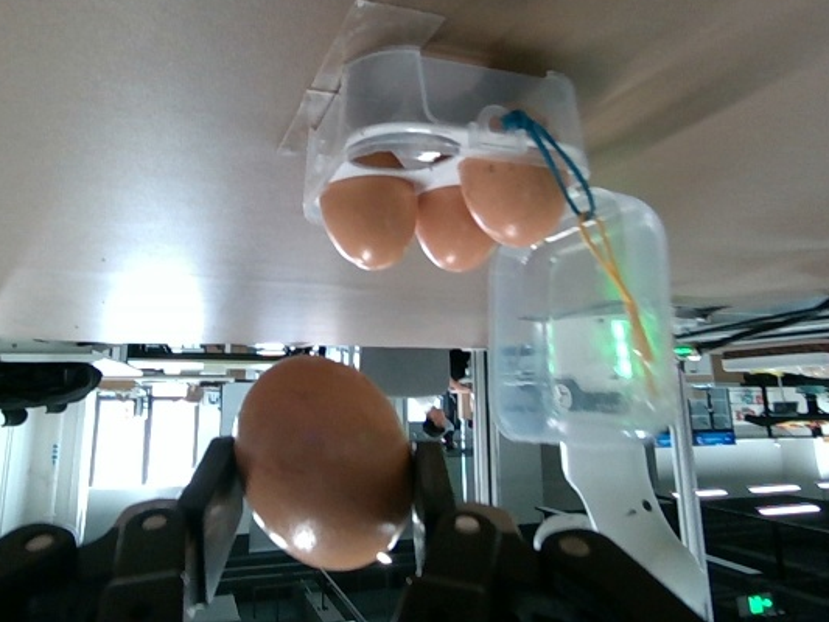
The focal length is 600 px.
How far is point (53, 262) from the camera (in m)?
0.527
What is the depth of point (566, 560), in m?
0.103
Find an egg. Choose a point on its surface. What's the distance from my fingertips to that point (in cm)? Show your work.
Where the fingertips would meet: at (329, 471), depth ≈ 16.4 cm
Egg: at (322, 451), depth ≈ 14.4 cm
Ahead = object depth − fingertip depth = 14.4 − 16.4 = -2.0 cm
Right of the fingertips ≈ 0.0 cm
Down from the fingertips ≈ -1.2 cm
Straight-line distance = √(ahead² + right² + down²) = √((-2.0)² + 0.0² + (-1.2)²) = 2.3 cm
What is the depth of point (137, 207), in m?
0.374
